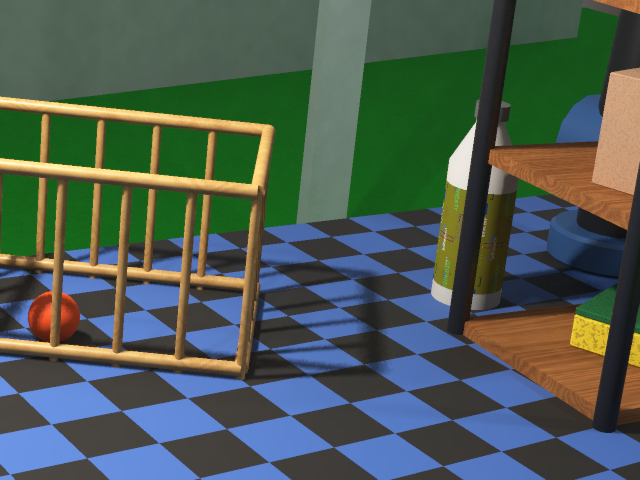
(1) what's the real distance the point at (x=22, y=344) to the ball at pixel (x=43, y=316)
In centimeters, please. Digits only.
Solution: 2.8
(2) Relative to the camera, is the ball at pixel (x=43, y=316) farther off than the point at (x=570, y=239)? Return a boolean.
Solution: False
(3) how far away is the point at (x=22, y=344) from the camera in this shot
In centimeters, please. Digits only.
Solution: 108.0
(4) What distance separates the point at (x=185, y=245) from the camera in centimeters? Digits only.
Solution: 105.4
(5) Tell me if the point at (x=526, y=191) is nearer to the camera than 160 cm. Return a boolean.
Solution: False
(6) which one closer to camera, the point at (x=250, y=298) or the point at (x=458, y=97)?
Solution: point at (x=250, y=298)
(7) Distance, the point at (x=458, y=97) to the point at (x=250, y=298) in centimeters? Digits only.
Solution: 406.0
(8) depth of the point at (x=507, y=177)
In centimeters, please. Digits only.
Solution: 124.9
